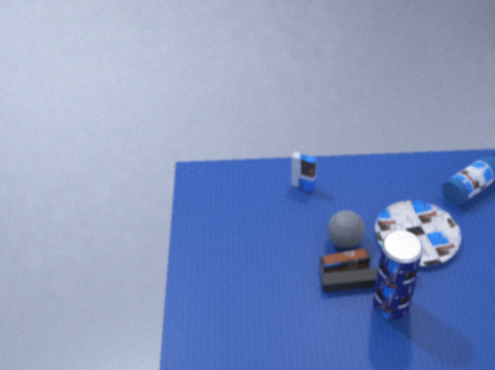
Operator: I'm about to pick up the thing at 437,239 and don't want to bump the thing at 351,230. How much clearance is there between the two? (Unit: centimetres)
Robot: 2.3 centimetres
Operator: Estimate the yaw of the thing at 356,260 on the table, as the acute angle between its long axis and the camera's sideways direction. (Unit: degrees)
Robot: 10 degrees
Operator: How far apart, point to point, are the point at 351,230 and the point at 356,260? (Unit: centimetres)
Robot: 4.5 centimetres
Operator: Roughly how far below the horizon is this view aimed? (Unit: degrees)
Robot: 45 degrees
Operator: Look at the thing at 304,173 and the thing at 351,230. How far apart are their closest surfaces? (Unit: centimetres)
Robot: 8.8 centimetres
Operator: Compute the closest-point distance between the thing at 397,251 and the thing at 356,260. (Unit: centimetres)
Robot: 4.5 centimetres
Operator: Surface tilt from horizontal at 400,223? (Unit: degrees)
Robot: 0 degrees
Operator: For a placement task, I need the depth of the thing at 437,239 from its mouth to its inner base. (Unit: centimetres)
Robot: 0.8 centimetres
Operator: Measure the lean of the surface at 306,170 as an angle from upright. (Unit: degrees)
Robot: 0 degrees
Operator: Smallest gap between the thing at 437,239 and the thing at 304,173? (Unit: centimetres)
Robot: 12.0 centimetres
